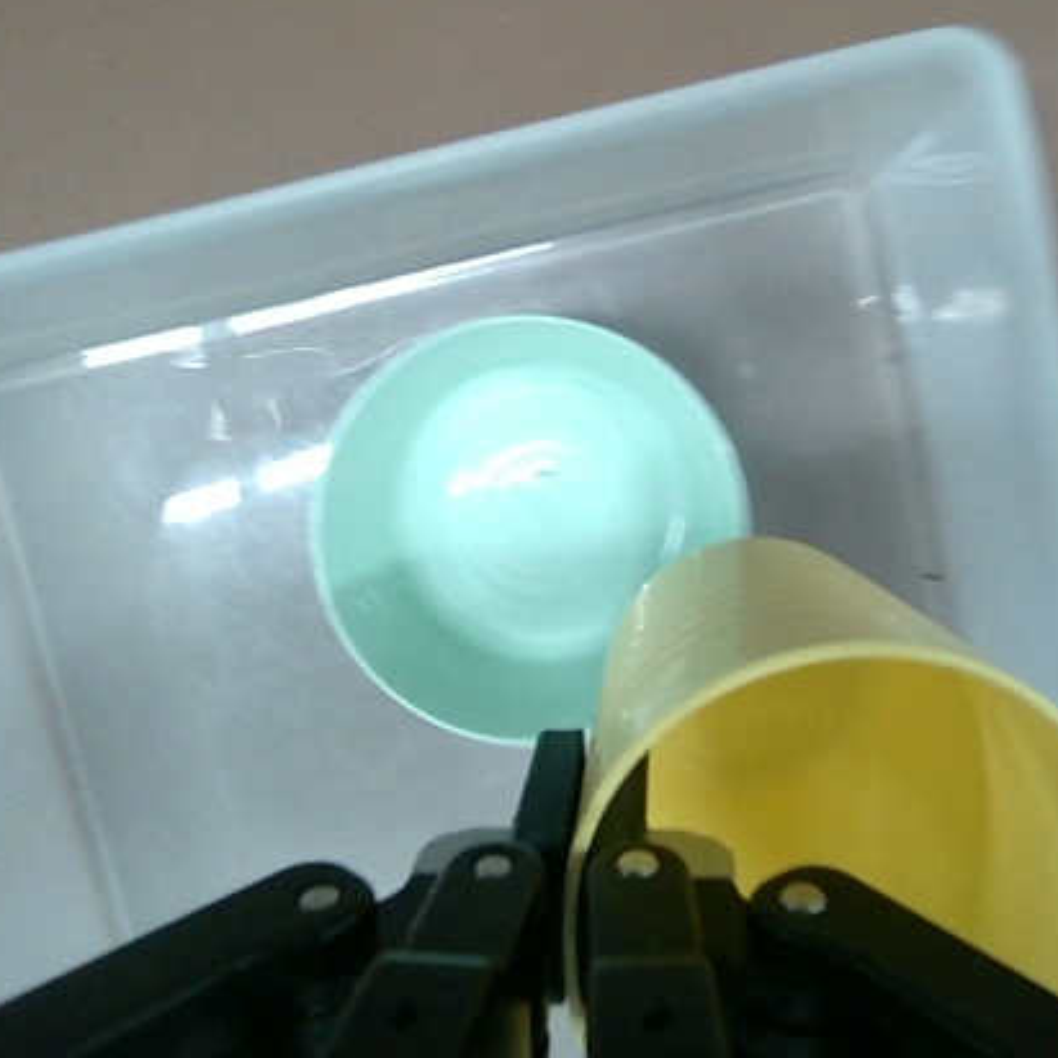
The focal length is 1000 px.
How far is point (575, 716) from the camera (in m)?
0.30
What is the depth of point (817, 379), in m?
0.32
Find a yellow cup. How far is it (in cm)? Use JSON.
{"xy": [817, 724], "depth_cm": 21.3}
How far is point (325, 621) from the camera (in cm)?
32.3
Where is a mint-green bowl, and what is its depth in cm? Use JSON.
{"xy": [526, 464], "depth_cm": 31.9}
